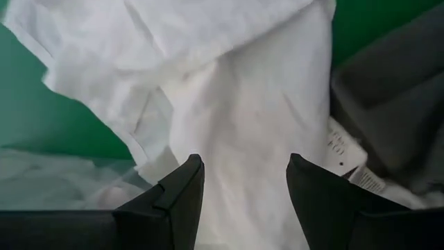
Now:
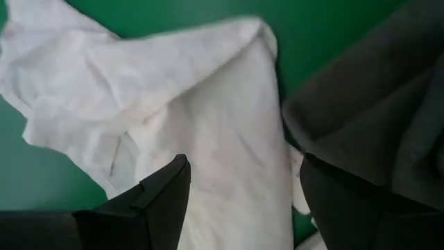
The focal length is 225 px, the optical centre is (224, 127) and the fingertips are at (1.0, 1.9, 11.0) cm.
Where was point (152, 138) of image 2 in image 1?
[192, 95]
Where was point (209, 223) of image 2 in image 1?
[243, 182]
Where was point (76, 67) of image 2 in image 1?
[112, 11]
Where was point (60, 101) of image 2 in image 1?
[89, 46]
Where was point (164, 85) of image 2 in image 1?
[214, 38]
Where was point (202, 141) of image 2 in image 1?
[245, 102]
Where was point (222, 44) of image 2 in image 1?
[281, 2]
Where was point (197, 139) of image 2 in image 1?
[240, 99]
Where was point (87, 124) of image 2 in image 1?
[116, 75]
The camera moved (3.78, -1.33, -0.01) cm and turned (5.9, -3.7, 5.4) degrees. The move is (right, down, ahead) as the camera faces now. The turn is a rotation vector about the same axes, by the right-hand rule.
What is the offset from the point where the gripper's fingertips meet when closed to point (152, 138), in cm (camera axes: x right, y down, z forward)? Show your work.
Same point in image 1: (192, 95)
Lens distortion: small
With the camera's turn undone = (192, 95) rotated by (-5.9, 3.7, -5.4) degrees = (205, 121)
Disparity in x = 205 − 152 = 53 px
Pixels from centre = 205 − 224 = -19 px
Depth = (focal length × move right − pixels from centre × move ahead) ÷ disparity = (225 × 3.78 − (-19) × (-0.01)) ÷ 53 = (850.5 − 0.19) ÷ 53 = 850.31 ÷ 53 = 16.0 cm
Right of the camera = (x − centre x) × depth ÷ focal length = (152 − 224) × 16.0 ÷ 225 = -5.1 cm
Down from the camera = (y − centre y) × depth ÷ focal length = (138 − 127) × 16.0 ÷ 225 = 0.8 cm
From the fingertips = (right, down, depth) − fingertips = (-5.1, 0.8, 16.0) − (1.0, 1.9, 11.0) = (-6.1, -1.1, 5.0) cm
Would the fingertips close on that exact spot? no
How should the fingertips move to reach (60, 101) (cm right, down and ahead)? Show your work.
Same point in image 1: (89, 46)
Lens distortion: small
With the camera's turn undone = (89, 46) rotated by (-5.9, 3.7, -5.4) degrees = (106, 85)
Disparity in x = 106 − 60 = 46 px
Pixels from centre = 106 − 224 = -118 px
Depth = (focal length × move right − pixels from centre × move ahead) ÷ disparity = (225 × 3.78 − (-118) × (-0.01)) ÷ 46 = (850.5 − 1.18) ÷ 46 = 849.32 ÷ 46 = 18.5 cm
Right of the camera ≈ -13.7 cm
Down from the camera ≈ -2.1 cm
From the fingertips = (right, down, depth) − fingertips = (-13.7, -2.1, 18.5) − (1.0, 1.9, 11.0) = (-14.7, -4.0, 7.5) cm
Would the fingertips close on that exact spot? no
